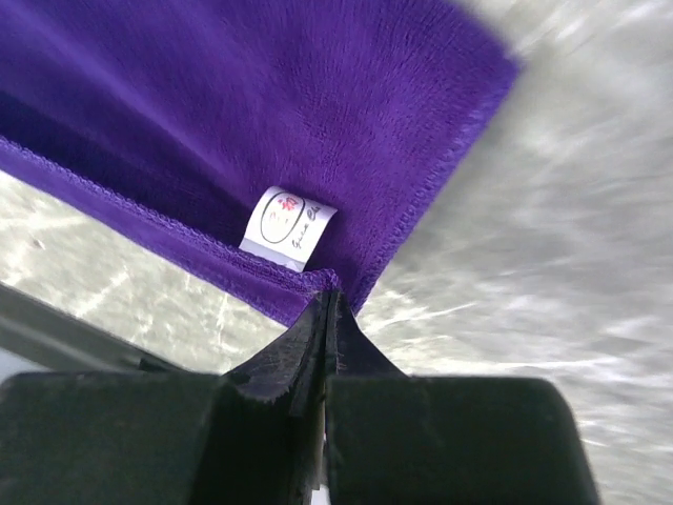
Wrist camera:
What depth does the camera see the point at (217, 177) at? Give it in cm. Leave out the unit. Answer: 17.0
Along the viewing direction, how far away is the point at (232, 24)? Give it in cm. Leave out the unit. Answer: 12.8
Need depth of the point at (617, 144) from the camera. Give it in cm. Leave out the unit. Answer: 12.3
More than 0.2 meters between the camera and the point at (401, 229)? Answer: No.
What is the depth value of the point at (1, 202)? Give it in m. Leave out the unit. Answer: 0.222
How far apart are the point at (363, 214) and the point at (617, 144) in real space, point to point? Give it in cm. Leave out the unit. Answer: 8.5
